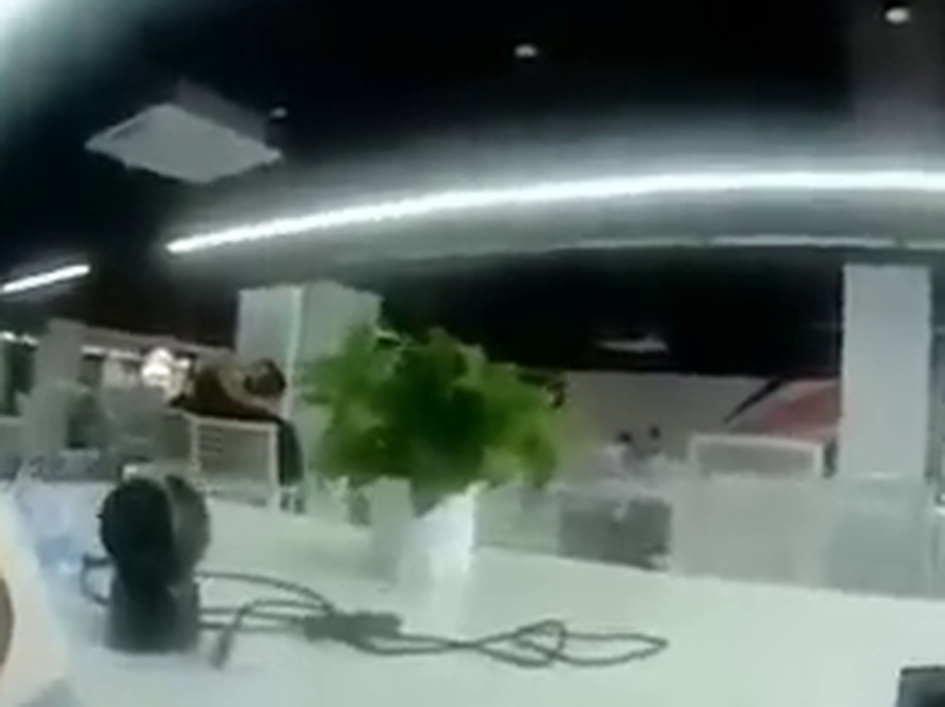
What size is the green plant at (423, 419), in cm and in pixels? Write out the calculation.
Physical span ≈ 31.5 cm
Edges: (312, 403), (557, 440)
Span in the image = sqrt((557 - 312)^2 + (440 - 403)^2) = 248 px
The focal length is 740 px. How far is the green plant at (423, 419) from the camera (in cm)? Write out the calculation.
Depth = focal length * physical span / span in the image = 740 * 31.5 / 248 = 94.0 cm
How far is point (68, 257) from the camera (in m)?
4.653
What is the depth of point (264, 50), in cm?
288.3
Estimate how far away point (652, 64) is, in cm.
297.5
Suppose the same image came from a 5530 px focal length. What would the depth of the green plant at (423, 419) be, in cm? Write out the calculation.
Depth = focal length * physical span / span in the image = 5530 * 31.5 / 248 = 702.4 cm
